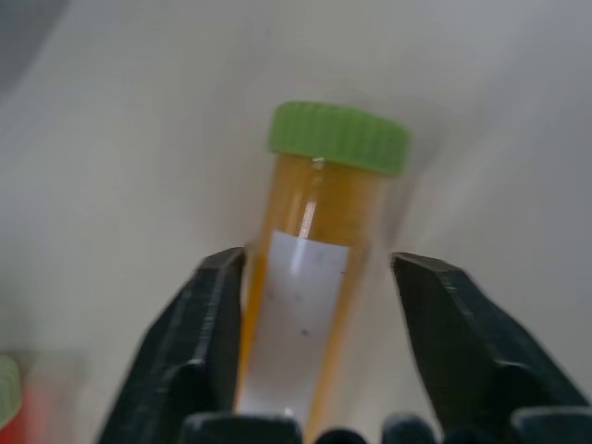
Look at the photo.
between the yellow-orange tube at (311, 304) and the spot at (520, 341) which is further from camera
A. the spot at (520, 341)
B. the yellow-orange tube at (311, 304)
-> B
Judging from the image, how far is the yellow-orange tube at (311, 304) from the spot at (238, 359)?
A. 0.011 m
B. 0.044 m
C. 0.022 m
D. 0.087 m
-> C
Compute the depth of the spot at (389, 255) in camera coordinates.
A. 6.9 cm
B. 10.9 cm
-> B
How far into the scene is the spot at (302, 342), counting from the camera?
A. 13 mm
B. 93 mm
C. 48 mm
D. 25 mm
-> B
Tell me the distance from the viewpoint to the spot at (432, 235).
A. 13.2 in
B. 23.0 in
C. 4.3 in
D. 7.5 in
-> C
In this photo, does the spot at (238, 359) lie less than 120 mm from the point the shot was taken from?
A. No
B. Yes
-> B
